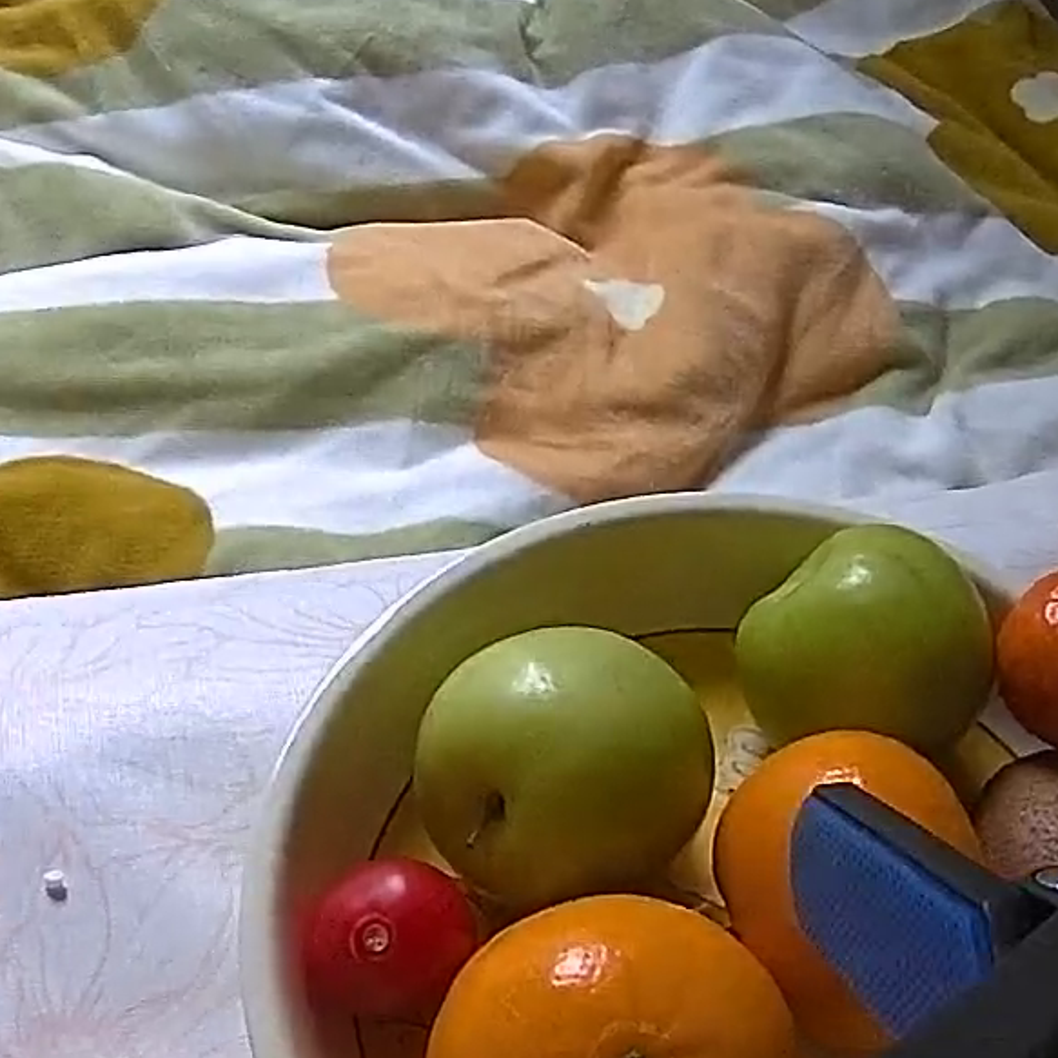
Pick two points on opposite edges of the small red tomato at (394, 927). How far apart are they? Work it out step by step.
True size: about 3.0 cm
Opposite edges: (338, 1011), (435, 868)
Apparent size = sqrt((435 - 338)^2 + (1011 - 868)^2) = 173 px
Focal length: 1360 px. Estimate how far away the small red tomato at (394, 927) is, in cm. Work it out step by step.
Depth = focal length * true size / apparent size = 1360 * 3.0 / 173 = 23.6 cm
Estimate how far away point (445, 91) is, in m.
0.73
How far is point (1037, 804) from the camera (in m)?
0.23
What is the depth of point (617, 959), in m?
0.20
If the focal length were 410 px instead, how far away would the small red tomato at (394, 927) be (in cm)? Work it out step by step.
Depth = focal length * true size / apparent size = 410 * 3.0 / 173 = 7.1 cm
